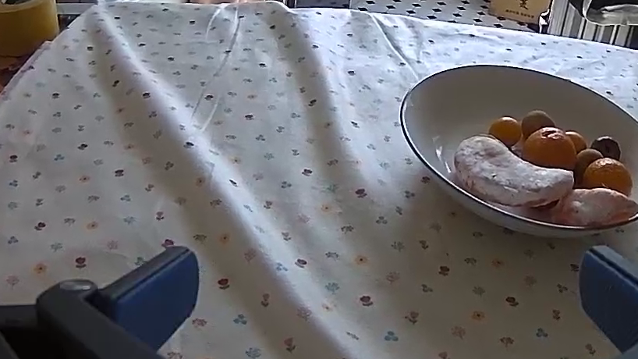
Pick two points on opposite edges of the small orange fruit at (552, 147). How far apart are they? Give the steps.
True size ≈ 4.0 cm
Opposite edges: (522, 143), (575, 150)
Size in the image = √((575 − 522)² + (150 − 143)²) = 53 px
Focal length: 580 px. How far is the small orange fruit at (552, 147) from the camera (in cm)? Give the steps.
Depth = focal length × true size ÷ size in the image = 580 × 4.0 ÷ 53 = 43.8 cm
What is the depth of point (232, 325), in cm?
29.0
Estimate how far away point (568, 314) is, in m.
0.328
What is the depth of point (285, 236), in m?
0.353
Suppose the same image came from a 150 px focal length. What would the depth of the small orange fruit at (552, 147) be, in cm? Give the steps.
Depth = focal length × true size ÷ size in the image = 150 × 4.0 ÷ 53 = 11.3 cm
